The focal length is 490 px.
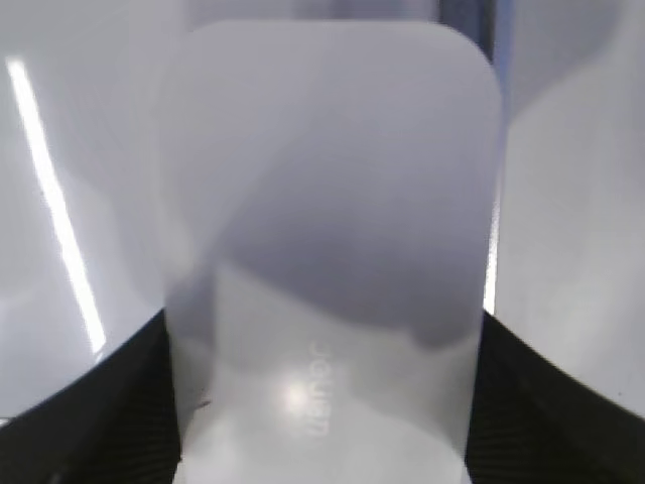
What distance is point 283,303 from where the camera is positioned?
3.73 inches

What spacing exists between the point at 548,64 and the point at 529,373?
3.74 inches

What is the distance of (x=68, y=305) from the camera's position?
184 mm

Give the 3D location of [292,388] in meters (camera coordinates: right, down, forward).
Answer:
(-0.006, 0.033, 0.099)

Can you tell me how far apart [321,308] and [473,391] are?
0.118ft

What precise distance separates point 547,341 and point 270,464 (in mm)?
120

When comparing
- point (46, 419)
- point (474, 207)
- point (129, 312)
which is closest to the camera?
point (46, 419)

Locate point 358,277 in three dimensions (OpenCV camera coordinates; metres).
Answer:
(0.006, 0.010, 0.093)

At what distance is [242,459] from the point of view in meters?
0.10

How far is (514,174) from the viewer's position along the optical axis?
0.510 ft

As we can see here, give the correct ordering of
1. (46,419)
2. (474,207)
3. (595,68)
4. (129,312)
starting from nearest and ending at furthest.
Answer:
(46,419)
(474,207)
(595,68)
(129,312)

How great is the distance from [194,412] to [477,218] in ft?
0.23

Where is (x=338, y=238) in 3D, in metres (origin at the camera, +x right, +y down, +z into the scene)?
(0.002, 0.003, 0.091)

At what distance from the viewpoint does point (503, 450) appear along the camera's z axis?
0.287ft

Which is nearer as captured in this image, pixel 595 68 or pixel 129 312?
pixel 595 68

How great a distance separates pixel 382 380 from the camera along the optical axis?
9.9cm

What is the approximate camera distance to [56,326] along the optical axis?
7.42 inches

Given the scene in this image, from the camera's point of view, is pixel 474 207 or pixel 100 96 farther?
pixel 100 96

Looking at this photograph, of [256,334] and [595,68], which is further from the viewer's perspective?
[595,68]

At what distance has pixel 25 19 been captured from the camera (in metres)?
0.14

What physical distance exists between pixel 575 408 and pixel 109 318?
0.531 ft

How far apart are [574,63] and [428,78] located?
7.9 centimetres

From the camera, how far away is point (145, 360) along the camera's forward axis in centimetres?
8.8
